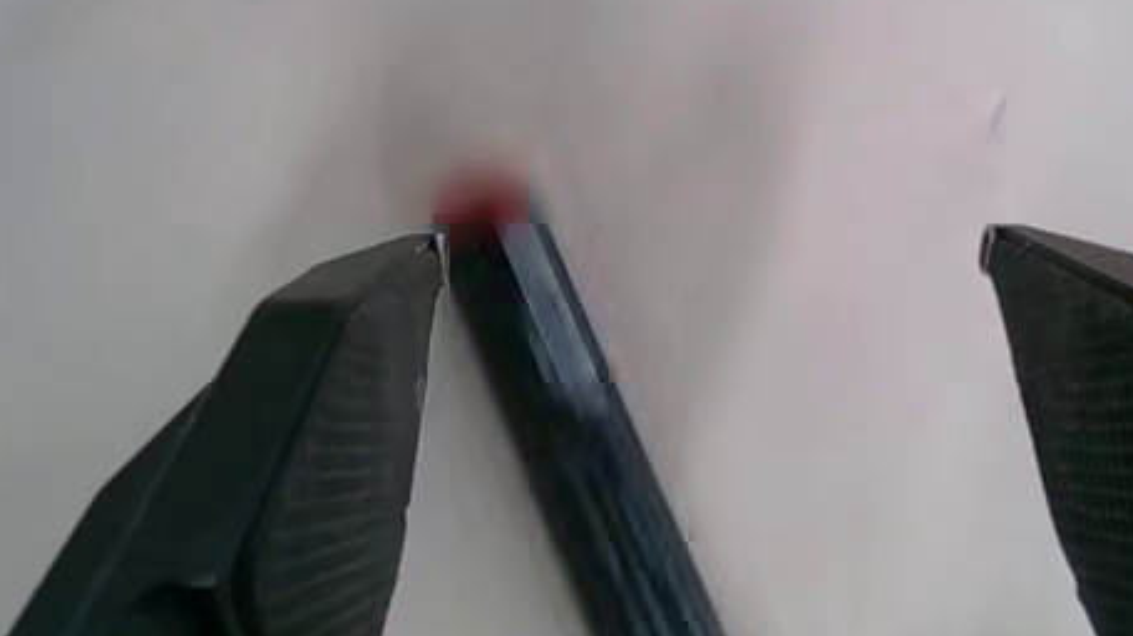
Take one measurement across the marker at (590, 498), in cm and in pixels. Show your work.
Physical span ≈ 1.9 cm
Edge pixels: (545, 520), (651, 471)
Span in pixels = √((651 − 545)² + (520 − 471)²) = 117 px
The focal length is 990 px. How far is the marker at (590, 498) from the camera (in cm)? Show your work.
Depth = focal length × physical span ÷ span in pixels = 990 × 1.9 ÷ 117 = 16.1 cm
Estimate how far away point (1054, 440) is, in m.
0.087
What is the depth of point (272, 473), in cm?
6.2
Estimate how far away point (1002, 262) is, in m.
0.100
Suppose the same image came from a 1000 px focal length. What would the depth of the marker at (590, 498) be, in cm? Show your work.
Depth = focal length × physical span ÷ span in pixels = 1000 × 1.9 ÷ 117 = 16.2 cm
